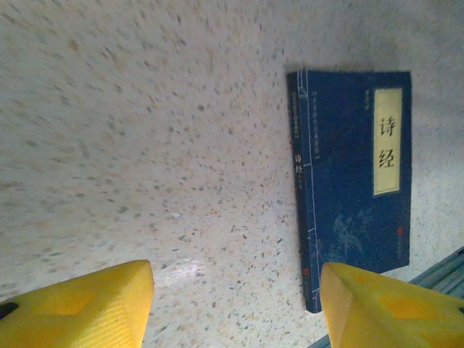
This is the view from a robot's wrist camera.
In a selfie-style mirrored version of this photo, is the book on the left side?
yes
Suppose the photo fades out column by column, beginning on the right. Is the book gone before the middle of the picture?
yes
